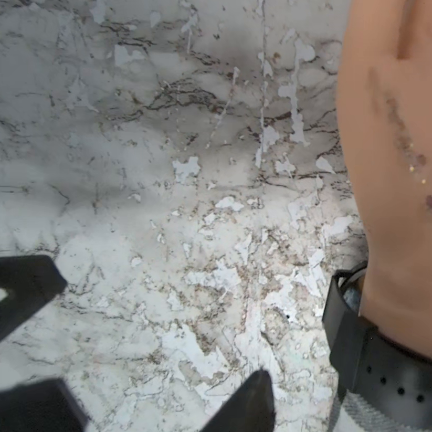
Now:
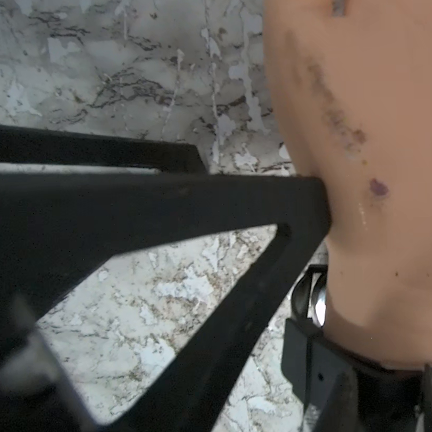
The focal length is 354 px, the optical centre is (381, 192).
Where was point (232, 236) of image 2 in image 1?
[264, 233]
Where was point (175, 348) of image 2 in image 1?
[197, 334]
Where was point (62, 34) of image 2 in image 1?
[129, 43]
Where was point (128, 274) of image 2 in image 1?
[160, 262]
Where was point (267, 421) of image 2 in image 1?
[278, 408]
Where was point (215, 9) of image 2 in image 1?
[272, 37]
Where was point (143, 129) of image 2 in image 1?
[193, 132]
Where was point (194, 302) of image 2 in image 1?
[221, 292]
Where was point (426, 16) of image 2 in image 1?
out of view
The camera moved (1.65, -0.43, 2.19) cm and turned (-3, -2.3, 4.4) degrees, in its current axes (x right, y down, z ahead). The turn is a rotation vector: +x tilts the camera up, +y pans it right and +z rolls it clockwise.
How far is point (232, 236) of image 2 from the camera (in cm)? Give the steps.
Match in image 1: (264, 233)
Lens distortion: small
Without the rotation = (264, 233) rotated by (3, 2.3, -4.4) degrees = (283, 222)
Parallax in x = 283 - 232 = 51 px
Pixels from centre = 283 - 381 = -98 px
Depth = (focal length × move right - pixels from centre × move ahead) / parallax = (354 × 1.65 - (-98) × 2.19) / 51 = (584.1 - (-214.62)) / 51 = 798.72 / 51 = 15.7 cm
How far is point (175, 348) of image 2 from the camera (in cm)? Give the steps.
Match in image 1: (197, 334)
Lens distortion: small, but non-square pixels can throw off triangulation
Estimated depth ≈ 17.5 cm
